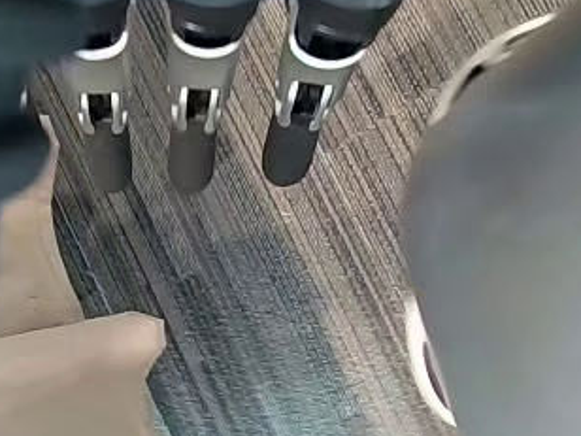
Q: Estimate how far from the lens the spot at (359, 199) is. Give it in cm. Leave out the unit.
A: 64.6
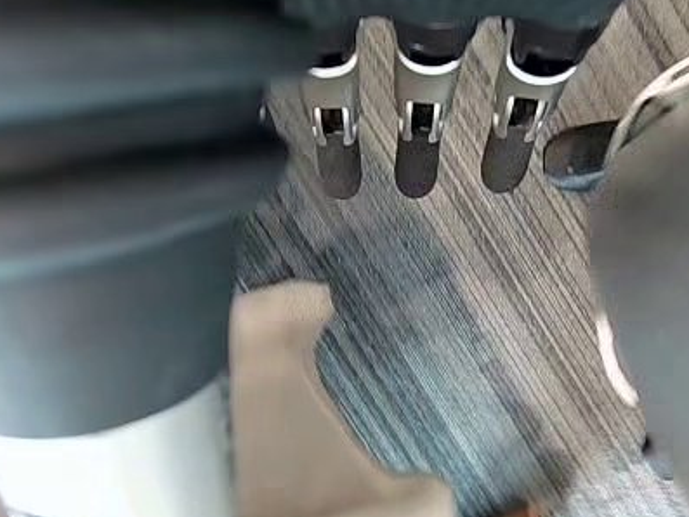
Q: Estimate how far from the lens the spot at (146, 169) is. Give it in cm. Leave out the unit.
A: 5.6
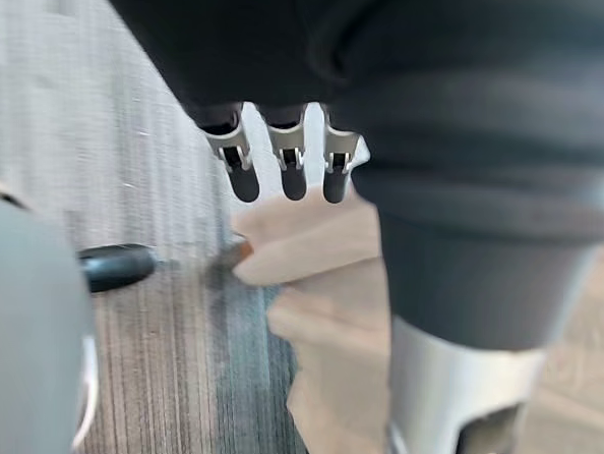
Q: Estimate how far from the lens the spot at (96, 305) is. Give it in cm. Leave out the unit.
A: 50.7
